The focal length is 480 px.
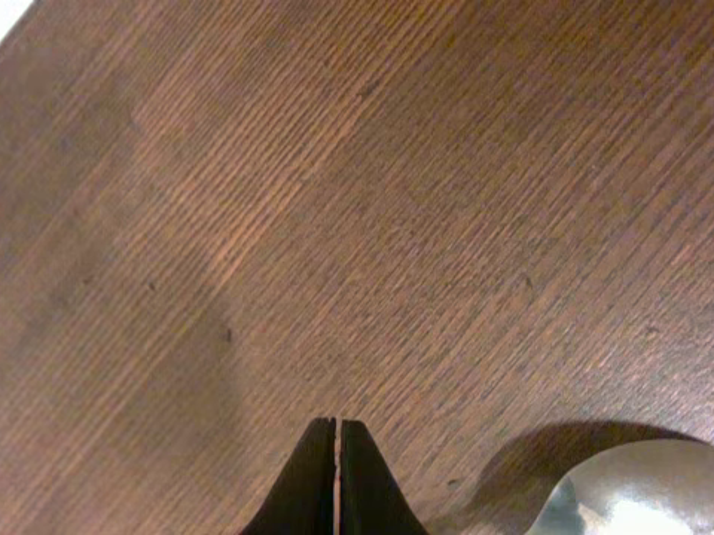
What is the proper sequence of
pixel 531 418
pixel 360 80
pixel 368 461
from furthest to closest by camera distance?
1. pixel 360 80
2. pixel 531 418
3. pixel 368 461

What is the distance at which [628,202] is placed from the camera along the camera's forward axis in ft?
0.500

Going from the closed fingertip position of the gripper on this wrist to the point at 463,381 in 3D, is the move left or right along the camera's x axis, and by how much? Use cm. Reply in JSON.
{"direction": "right", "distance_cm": 3.8}

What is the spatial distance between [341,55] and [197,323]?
0.108m

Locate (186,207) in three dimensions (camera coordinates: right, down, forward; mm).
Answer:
(-62, -22, 172)

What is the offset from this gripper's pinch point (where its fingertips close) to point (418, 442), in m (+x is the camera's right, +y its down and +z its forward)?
(0.024, 0.020, 0.057)

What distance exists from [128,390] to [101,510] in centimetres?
4.2

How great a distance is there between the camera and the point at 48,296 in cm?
17.6

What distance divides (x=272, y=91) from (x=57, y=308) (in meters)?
0.114

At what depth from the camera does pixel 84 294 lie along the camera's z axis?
173 mm

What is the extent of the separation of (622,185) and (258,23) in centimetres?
13.8

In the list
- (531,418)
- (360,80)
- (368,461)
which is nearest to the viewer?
(368,461)

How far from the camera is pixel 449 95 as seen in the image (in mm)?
164

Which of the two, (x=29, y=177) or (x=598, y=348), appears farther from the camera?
(x=29, y=177)

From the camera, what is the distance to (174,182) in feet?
0.570

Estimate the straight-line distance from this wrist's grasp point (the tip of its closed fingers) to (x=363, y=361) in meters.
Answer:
0.063

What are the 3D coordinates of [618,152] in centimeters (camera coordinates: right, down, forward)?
(8.2, -3.6, 15.4)

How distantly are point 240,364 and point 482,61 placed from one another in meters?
0.131

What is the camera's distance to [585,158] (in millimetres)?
156

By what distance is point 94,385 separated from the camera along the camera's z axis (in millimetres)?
169

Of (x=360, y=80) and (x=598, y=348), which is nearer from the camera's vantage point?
(x=598, y=348)

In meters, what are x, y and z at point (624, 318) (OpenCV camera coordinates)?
(0.080, 0.015, 0.149)

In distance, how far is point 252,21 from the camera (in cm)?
17.8

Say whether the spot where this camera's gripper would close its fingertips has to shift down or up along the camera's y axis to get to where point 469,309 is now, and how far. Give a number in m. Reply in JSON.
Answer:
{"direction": "up", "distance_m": 0.021}

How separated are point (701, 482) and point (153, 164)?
20.1 cm

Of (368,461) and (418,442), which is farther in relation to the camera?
(418,442)

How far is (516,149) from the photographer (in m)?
0.159
